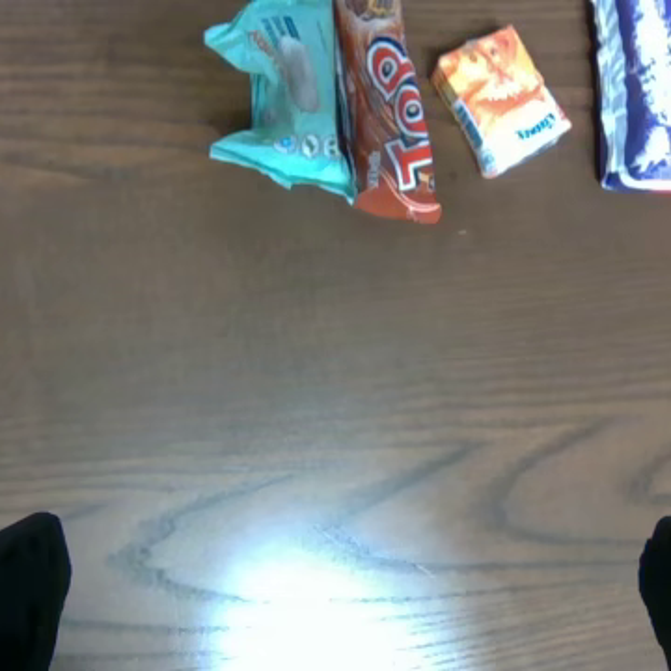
(1) If the crumpled teal plastic packet at (282,103) were shoved straight toward the long red-brown candy bar wrapper, which way would it slide in the camera's view, right or left?
Solution: right
(2) If you cut out the crumpled teal plastic packet at (282,103) and the long red-brown candy bar wrapper and pasted them in a row reversing their left-to-right order, which would be leftmost, the crumpled teal plastic packet at (282,103) or the long red-brown candy bar wrapper?
Solution: the long red-brown candy bar wrapper
